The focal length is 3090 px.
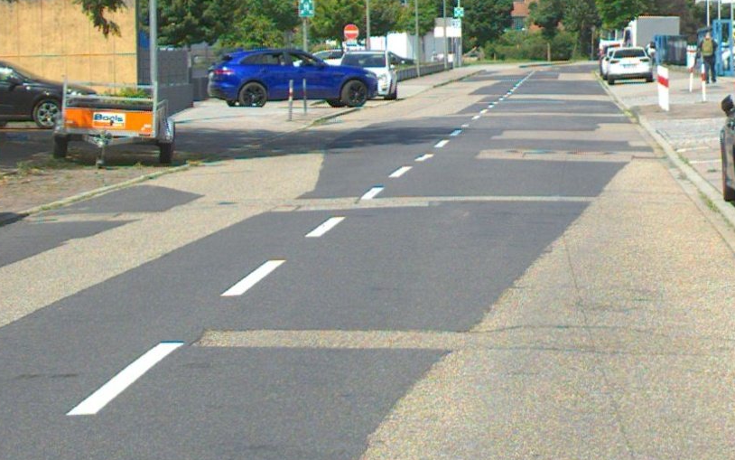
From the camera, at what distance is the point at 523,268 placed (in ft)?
70.7

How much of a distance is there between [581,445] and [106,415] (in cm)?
228

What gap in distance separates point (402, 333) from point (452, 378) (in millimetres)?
2168

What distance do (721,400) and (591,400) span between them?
0.59 metres

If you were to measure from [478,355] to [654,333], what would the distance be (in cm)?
156

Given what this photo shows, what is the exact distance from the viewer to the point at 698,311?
18.5m

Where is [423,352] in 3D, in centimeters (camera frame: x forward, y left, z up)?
(1617, -29, -63)

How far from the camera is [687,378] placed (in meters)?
15.1

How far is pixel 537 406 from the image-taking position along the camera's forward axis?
13.8 meters

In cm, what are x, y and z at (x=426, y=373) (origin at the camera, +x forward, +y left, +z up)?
(1509, -29, -69)

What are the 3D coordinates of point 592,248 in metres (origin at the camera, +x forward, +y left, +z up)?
(23.66, -1.72, -0.14)

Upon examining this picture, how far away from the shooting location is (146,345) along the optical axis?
1665 cm

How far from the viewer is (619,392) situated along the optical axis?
14.3 m

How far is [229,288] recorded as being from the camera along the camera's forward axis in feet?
66.1

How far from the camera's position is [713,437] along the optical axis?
1282 cm

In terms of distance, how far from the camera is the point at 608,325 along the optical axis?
17485mm

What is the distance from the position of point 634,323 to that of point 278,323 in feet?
6.72
